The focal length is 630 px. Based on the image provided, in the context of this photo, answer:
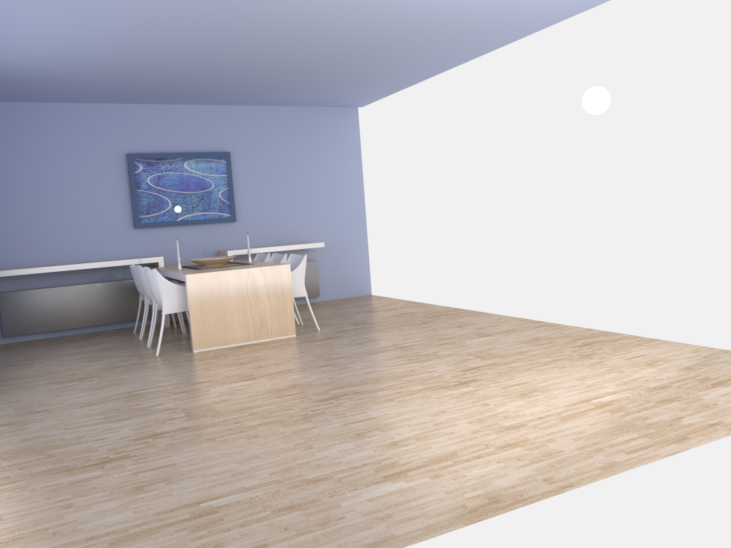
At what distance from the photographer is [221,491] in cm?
266

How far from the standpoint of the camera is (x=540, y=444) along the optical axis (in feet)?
9.60

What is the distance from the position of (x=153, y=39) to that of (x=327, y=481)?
4101 mm

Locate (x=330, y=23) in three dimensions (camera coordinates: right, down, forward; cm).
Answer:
(-29, -203, 512)

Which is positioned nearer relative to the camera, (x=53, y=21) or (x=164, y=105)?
(x=53, y=21)

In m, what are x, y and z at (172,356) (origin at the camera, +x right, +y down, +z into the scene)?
(-1.74, 0.74, 5.69)

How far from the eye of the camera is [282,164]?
854 cm

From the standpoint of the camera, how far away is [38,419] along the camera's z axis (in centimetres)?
397

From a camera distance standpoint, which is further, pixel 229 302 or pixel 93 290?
pixel 93 290

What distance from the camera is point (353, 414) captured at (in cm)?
358

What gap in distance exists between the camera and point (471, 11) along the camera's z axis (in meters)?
5.10

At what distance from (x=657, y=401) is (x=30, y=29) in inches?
196

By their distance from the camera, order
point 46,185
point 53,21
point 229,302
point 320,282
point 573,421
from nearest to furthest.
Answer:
point 573,421, point 53,21, point 229,302, point 46,185, point 320,282

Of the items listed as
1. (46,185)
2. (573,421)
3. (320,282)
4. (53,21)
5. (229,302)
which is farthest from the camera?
(320,282)

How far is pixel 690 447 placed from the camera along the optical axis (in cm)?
276

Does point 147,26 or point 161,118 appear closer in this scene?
point 147,26

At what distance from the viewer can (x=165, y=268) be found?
704cm

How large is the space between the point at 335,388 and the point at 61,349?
12.3ft

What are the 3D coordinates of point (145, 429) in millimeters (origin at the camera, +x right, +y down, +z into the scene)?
(-1243, 883, 3585)

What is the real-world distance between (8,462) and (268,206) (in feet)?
18.4

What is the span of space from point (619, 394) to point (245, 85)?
5293 mm

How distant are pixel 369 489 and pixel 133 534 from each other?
91cm

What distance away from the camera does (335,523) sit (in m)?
2.30
